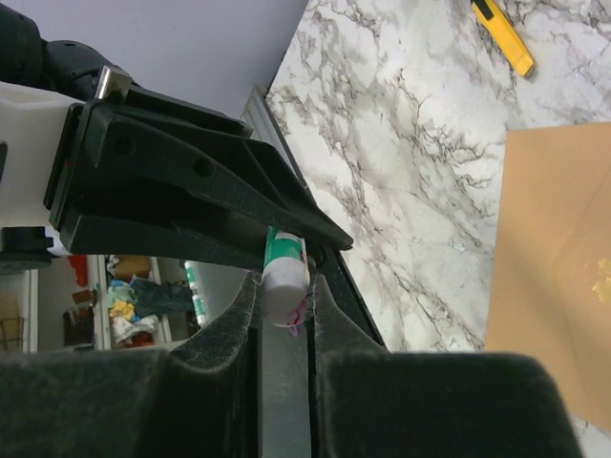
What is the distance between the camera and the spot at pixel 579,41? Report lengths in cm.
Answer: 27.9 centimeters
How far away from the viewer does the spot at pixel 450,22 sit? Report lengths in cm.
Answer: 37.0 centimeters
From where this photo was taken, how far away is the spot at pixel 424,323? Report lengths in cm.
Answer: 40.2 centimeters
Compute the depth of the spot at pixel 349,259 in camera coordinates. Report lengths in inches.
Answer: 19.8 inches
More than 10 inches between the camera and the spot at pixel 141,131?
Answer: no
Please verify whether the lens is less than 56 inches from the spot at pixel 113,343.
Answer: no
